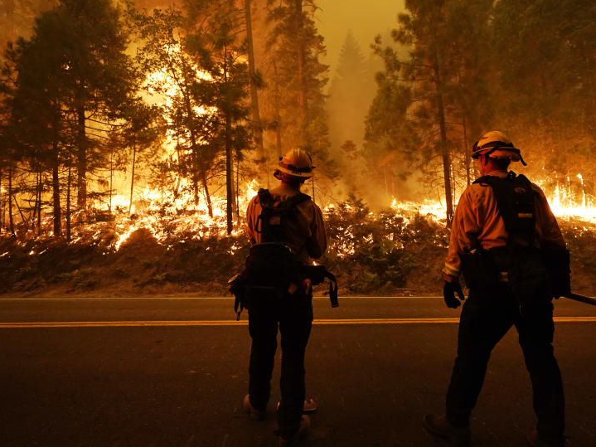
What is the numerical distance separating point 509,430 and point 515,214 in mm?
1892

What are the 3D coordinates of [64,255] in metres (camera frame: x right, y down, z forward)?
(-8.63, 1.17, 14.35)

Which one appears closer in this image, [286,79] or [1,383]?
[1,383]

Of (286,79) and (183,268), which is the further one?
(286,79)

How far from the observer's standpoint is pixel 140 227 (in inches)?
635

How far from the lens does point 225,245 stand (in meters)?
14.2

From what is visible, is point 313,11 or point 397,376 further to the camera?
point 313,11

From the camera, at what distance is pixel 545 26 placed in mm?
16327

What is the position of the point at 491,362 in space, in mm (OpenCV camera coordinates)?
(2483, 1772, 4399)

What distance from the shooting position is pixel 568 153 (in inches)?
623

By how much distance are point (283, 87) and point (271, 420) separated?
22.1 meters

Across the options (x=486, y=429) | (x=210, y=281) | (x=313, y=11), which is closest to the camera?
(x=486, y=429)

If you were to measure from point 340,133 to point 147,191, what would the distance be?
32196 millimetres

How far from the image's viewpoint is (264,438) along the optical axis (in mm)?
3107

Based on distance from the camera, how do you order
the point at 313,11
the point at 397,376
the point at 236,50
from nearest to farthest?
the point at 397,376 < the point at 236,50 < the point at 313,11

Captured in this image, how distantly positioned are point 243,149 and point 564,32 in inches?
688

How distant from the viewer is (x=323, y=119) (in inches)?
772

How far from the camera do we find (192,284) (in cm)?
1198

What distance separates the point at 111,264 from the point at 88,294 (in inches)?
101

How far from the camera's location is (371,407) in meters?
3.48

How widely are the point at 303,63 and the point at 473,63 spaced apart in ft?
33.2

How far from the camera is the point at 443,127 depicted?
45.6ft

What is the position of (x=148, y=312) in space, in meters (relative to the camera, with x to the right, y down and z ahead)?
(-3.09, 1.85, 7.97)
